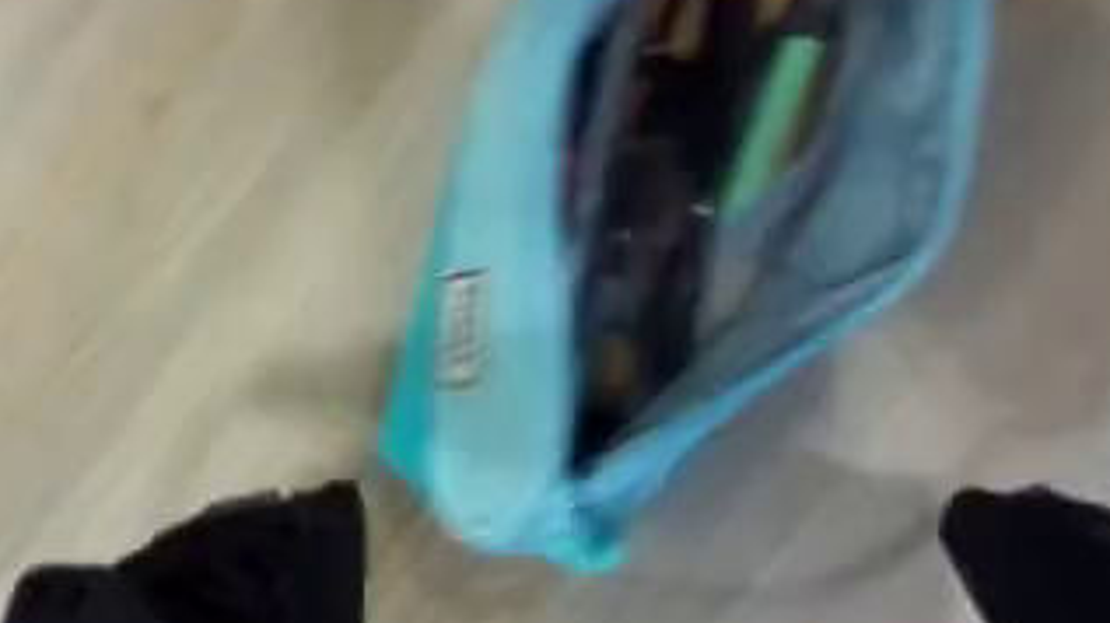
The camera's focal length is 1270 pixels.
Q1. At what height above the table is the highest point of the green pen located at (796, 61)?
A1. Measured up from the table, the highest point of the green pen located at (796, 61) is at 36 mm.

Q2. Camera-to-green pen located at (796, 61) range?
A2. Looking through the camera, the green pen located at (796, 61) is about 353 mm away.

